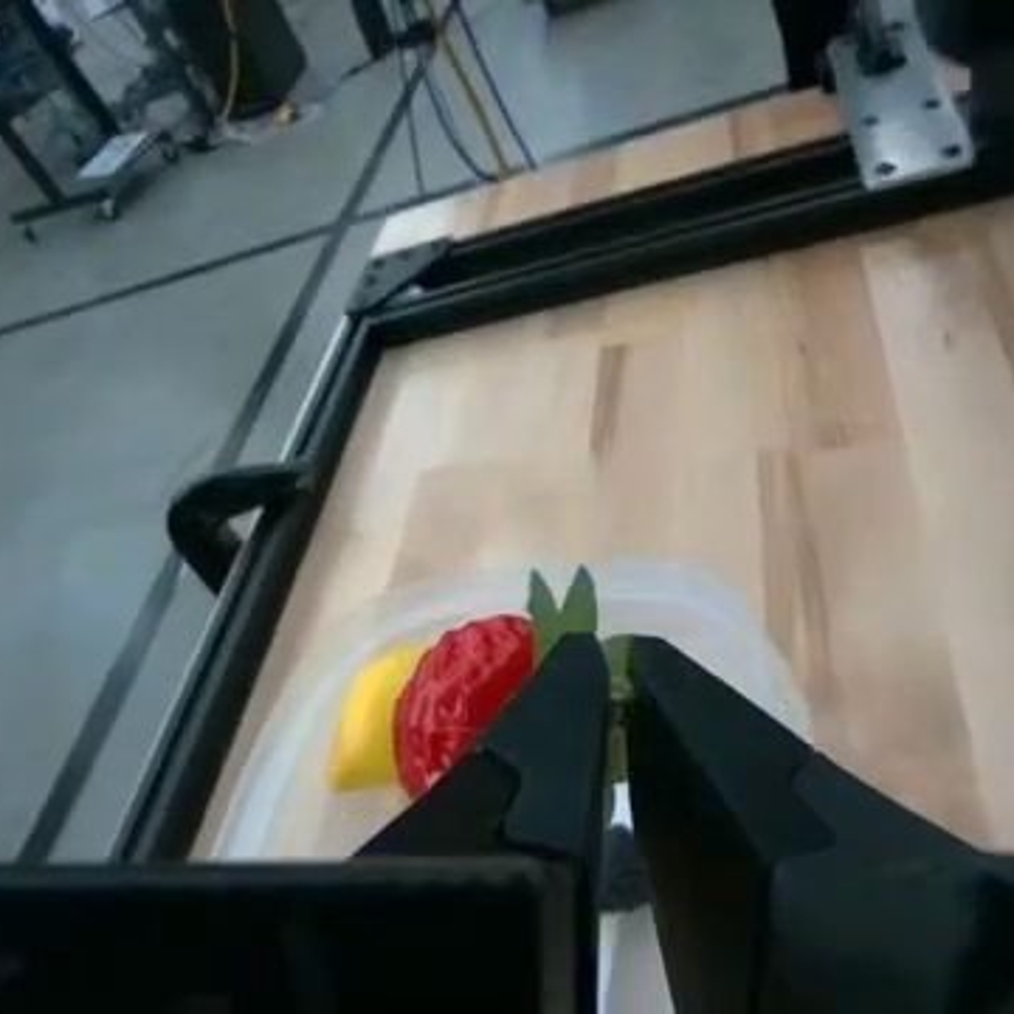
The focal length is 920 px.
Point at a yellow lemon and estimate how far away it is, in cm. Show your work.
Pixel: (361, 764)
Opposite edges: (358, 786), (389, 648)
Span in the image = √((389 - 358)² + (786 - 648)²) = 141 px
Real span ≈ 4.6 cm
Depth = focal length × real span / span in the image = 920 × 4.6 / 141 = 30.0 cm
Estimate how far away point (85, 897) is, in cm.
3.5
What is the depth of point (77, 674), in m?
1.802
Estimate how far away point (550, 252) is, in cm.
53.7
